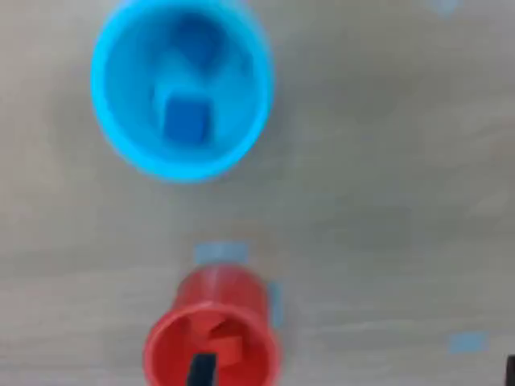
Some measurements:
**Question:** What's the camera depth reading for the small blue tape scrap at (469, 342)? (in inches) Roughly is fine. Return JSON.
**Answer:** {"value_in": 16}

